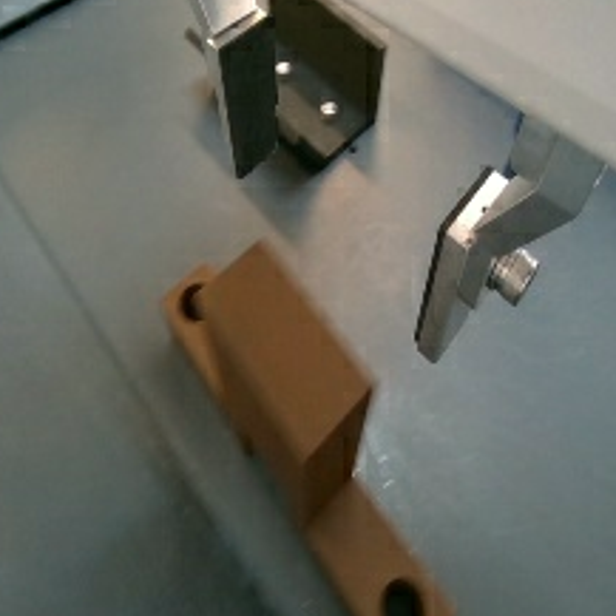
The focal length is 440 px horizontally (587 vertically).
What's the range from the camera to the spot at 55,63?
The camera is 372mm from the spot at 55,63.
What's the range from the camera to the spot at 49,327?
The camera is 238mm from the spot at 49,327.
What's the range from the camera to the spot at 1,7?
The camera is 381mm from the spot at 1,7.
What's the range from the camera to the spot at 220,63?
The camera is 141mm from the spot at 220,63.
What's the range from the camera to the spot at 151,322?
The camera is 270mm from the spot at 151,322.
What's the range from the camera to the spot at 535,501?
The camera is 228mm from the spot at 535,501.
